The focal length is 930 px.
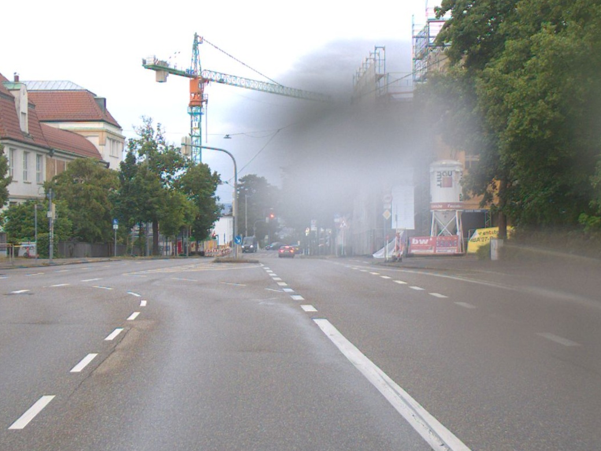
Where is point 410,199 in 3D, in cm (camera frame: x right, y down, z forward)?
(797, -179, 6831)

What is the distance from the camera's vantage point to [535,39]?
113ft

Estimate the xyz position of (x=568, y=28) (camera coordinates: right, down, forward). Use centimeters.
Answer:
(1023, -719, 3619)

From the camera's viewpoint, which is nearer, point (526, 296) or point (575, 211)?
point (526, 296)

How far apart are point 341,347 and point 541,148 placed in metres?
25.1

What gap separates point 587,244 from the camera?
36194 mm

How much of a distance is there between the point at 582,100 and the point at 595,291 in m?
11.8

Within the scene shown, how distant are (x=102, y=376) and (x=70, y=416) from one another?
6.77 feet

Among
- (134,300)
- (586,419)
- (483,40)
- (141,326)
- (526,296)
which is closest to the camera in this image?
(586,419)

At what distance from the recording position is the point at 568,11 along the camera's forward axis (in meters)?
36.6

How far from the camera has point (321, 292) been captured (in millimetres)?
22823

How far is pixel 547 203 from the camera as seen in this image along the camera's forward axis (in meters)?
40.5

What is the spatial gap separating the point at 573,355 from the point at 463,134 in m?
31.4

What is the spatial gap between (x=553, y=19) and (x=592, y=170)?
6.21 m

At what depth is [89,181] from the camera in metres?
78.9

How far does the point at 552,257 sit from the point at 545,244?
911 millimetres

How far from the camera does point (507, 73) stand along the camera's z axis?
42.6 m

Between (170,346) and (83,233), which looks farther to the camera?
(83,233)

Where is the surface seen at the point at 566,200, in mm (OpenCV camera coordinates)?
(11055, -1000, 39428)

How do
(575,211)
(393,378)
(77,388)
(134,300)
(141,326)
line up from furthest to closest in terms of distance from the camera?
1. (575,211)
2. (134,300)
3. (141,326)
4. (393,378)
5. (77,388)

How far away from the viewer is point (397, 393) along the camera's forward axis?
8.86 metres

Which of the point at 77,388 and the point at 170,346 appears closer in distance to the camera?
the point at 77,388

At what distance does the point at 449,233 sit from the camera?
6780 centimetres
